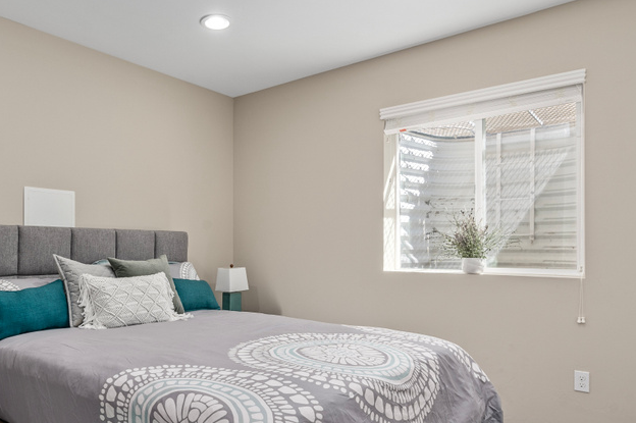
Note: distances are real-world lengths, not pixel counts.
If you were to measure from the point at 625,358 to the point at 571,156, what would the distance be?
119 centimetres

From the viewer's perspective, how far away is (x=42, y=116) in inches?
122

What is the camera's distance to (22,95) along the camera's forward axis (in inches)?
118

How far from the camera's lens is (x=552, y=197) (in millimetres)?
3354

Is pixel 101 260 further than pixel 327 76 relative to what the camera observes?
No

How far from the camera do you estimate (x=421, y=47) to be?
12.3 ft

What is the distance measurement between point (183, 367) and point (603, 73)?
9.18 feet

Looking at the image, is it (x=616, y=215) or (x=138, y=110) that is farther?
(x=138, y=110)

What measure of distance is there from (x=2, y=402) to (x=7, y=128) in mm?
1685

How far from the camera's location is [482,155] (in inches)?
142

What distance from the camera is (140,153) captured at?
3777 millimetres

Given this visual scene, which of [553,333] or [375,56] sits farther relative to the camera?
[375,56]

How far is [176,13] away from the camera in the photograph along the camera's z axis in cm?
302

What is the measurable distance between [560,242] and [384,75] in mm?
1635

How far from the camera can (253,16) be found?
3.12m

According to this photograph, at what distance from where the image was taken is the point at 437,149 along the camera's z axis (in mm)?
3814

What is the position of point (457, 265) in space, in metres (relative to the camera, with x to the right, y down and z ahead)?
(0.94, 0.38, 3.65)

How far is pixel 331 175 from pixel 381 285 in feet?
3.14

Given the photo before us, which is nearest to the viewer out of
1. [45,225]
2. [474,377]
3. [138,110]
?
[474,377]

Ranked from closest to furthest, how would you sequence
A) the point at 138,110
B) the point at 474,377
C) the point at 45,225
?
the point at 474,377
the point at 45,225
the point at 138,110

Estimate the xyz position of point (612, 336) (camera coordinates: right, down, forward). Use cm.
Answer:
(159, 70, 302)

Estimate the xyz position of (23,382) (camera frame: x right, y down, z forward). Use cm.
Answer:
(-125, 73, 193)

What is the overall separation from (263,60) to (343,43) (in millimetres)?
627
